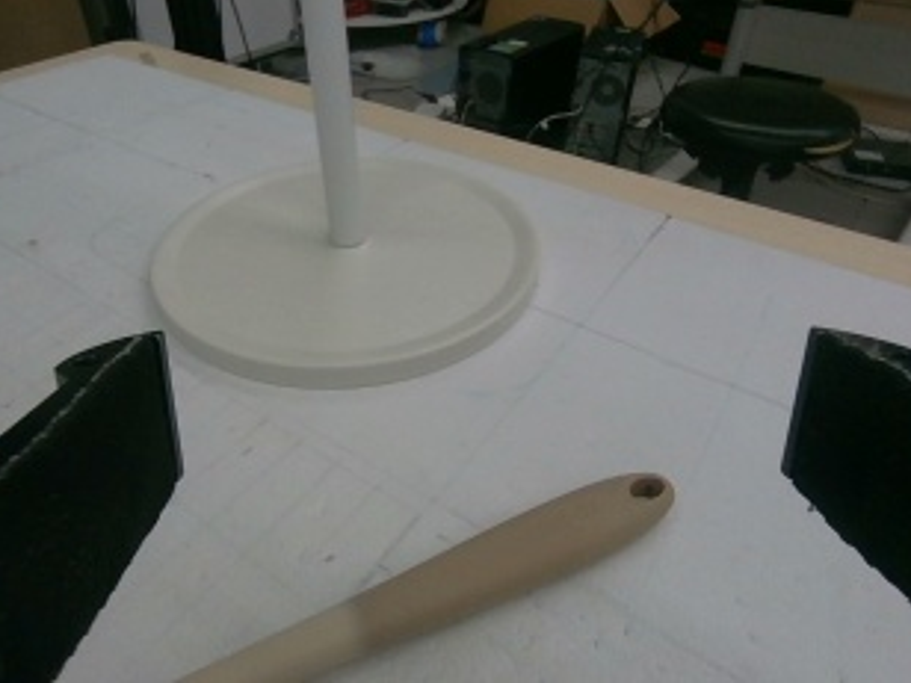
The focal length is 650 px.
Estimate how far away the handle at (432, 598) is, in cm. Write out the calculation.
Real size ≈ 1.9 cm
Edge pixels: (417, 565), (445, 627)
Apparent size = √((445 − 417)² + (627 − 565)²) = 68 px
Distance from the camera = focal length × real size / apparent size = 650 × 1.9 / 68 = 18.2 cm
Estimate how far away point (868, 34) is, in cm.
163.0
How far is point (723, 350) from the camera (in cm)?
29.4
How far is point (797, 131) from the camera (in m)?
1.002
